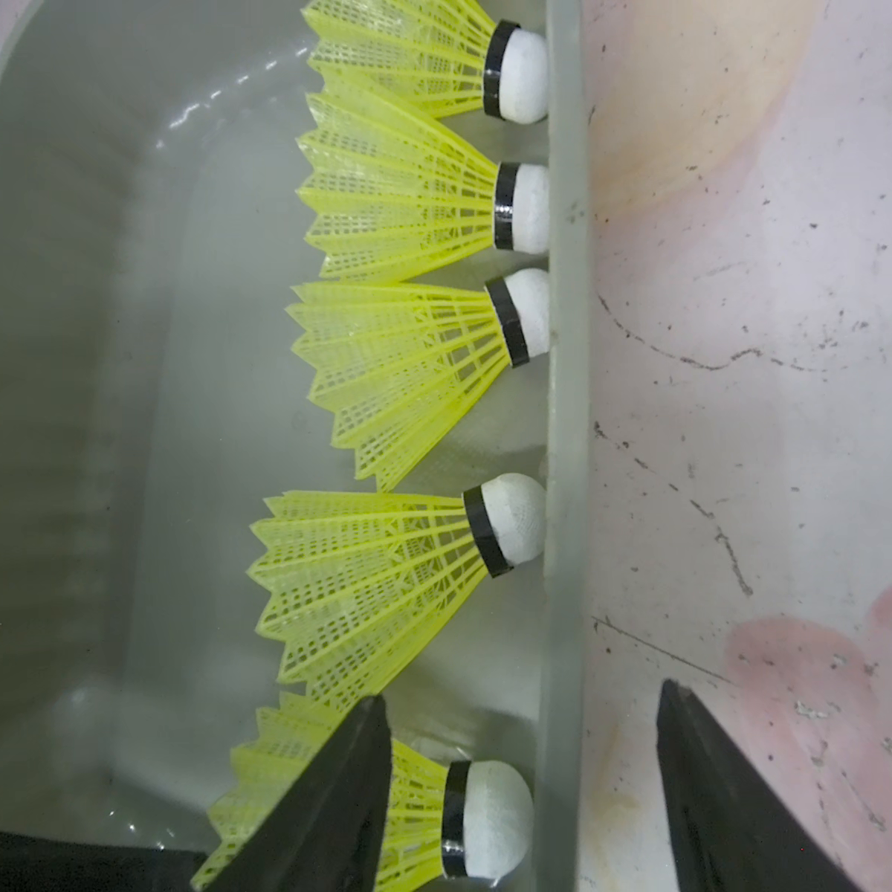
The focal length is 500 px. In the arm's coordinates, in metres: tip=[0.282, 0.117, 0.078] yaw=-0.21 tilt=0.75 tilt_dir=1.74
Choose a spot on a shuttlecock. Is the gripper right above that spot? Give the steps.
Shuttlecock: pixel (454, 60)
Spot straight below the gripper: (527, 716)
Gap right in the picture ≈ -0.033 m
Gap up in the picture ≈ 0.177 m
Picture right, in the arm's axes = (cos(yaw), sin(yaw)) = (cos(-0.21), sin(-0.21)) = (0.978, -0.208)
Picture up, in the arm's axes = (-sin(yaw), cos(yaw)) = (0.208, 0.978)
Move = gap right × picture right + gap up × picture up = -0.033 × (0.978, -0.208) + 0.177 × (0.208, 0.978) = (0.005, 0.180) m
Target = tip + move = (0.282, 0.117) + (0.005, 0.180) = (0.287, 0.297) m
Length of the move = √(0.005² + 0.180²) = 0.180 m
Lined up (within 0.02 m)? 0.180 ≥ 0.02, so no
